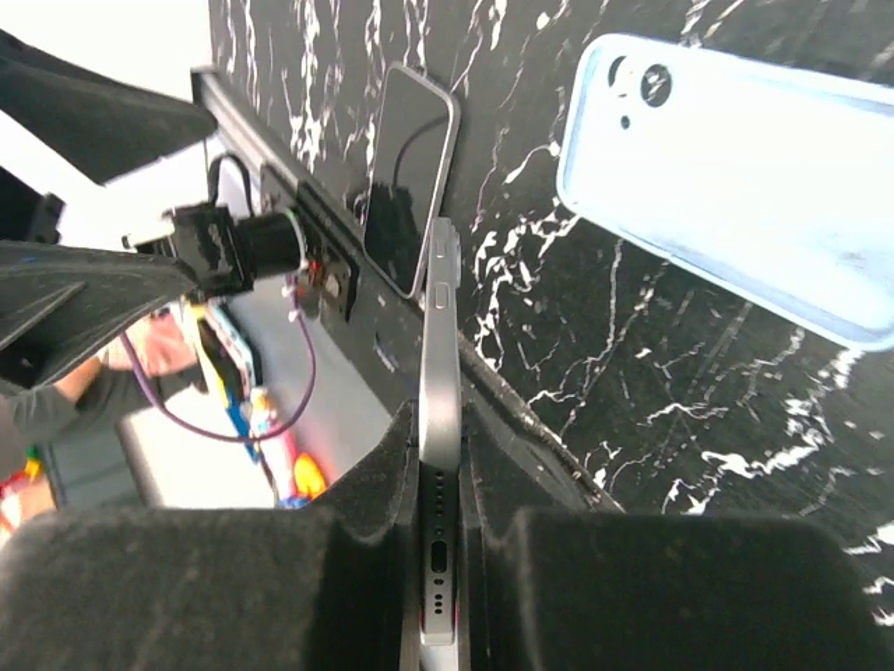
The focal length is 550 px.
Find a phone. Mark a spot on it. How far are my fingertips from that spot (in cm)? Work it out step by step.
Where the fingertips would meet: at (442, 414), depth ≈ 14.9 cm
Phone: at (421, 115), depth ≈ 33.7 cm
Forward = object depth - fingertip depth = 33.7 - 14.9 = 18.8 cm
Right of the fingertips ≈ -1.5 cm
Down from the fingertips ≈ -15.9 cm
Distance = sqrt(forward^2 + right^2 + down^2) = sqrt(18.8^2 + (-1.5)^2 + (-15.9)^2) = 24.7 cm
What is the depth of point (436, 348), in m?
0.124
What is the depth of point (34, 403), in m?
1.375
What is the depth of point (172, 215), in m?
0.455
